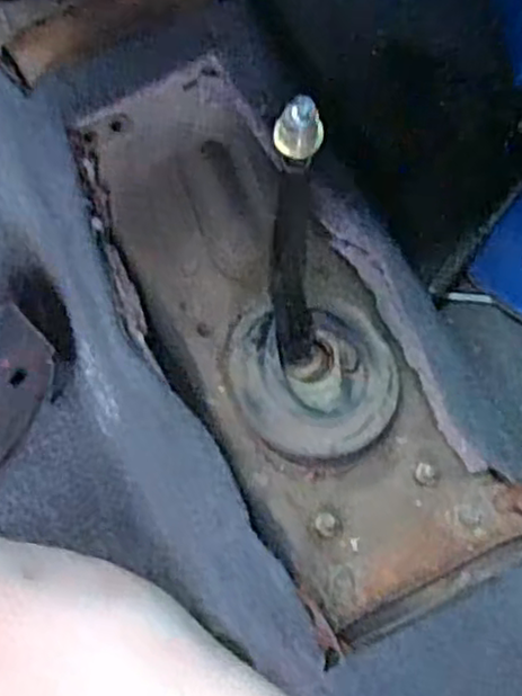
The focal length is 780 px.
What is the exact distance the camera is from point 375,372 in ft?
1.474

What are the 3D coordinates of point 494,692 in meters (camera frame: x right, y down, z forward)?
(0.119, 0.177, 0.414)

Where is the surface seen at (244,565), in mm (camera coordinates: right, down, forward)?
(-10, 121, 435)

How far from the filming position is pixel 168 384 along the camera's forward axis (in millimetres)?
453

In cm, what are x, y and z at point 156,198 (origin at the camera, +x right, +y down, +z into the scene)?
(-7.0, -9.9, 51.4)

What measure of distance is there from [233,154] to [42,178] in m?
0.140

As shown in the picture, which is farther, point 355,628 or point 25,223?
point 25,223

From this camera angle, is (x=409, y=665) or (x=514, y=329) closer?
(x=409, y=665)

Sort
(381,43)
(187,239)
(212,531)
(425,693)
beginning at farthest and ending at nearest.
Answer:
1. (381,43)
2. (187,239)
3. (212,531)
4. (425,693)

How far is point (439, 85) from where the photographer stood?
662 mm

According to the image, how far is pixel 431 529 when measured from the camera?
0.443m

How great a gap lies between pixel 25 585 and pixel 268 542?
0.956 feet

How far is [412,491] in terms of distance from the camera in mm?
451

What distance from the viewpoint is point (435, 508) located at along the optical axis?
447 millimetres

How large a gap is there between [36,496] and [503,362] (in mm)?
364

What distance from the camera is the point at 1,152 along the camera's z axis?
571 mm

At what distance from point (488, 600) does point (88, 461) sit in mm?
283

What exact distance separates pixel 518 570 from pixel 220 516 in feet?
0.530

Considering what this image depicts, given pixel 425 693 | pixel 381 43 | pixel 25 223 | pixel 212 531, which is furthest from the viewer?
pixel 381 43

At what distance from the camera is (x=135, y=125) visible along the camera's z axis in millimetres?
532

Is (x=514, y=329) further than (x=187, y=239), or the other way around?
(x=514, y=329)

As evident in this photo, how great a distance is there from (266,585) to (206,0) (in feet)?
1.429

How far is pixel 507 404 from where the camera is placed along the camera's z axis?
0.587 meters
